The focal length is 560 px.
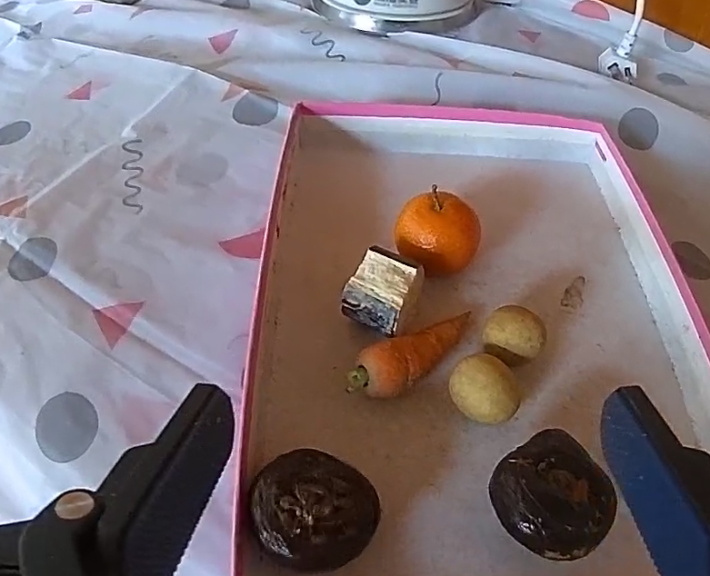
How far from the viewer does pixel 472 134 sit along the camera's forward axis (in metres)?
0.317

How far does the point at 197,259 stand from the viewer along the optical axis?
26.8cm

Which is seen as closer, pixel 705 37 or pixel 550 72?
pixel 550 72

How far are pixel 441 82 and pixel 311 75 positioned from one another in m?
0.092

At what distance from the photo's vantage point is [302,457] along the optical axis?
18.6cm

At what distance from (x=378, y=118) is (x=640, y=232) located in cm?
16.0

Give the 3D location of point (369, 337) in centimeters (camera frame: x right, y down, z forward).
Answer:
(0.6, 2.1, 24.0)

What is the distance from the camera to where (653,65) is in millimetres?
441

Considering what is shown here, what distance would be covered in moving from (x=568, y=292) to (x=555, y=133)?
11.1 centimetres

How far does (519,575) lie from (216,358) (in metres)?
0.148

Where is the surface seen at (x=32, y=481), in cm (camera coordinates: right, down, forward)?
(-13.8, 8.3, 19.9)

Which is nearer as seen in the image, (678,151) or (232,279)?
(232,279)

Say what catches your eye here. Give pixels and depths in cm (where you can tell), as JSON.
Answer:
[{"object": "pink-rimmed tray", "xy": [657, 223]}, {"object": "carrot", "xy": [407, 360], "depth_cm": 21.2}]

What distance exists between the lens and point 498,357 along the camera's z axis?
0.735 feet

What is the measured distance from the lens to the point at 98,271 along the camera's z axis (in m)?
0.259

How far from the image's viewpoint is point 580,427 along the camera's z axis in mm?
213

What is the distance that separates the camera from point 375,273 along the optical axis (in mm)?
224

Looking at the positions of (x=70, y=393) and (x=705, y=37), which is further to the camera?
(x=705, y=37)
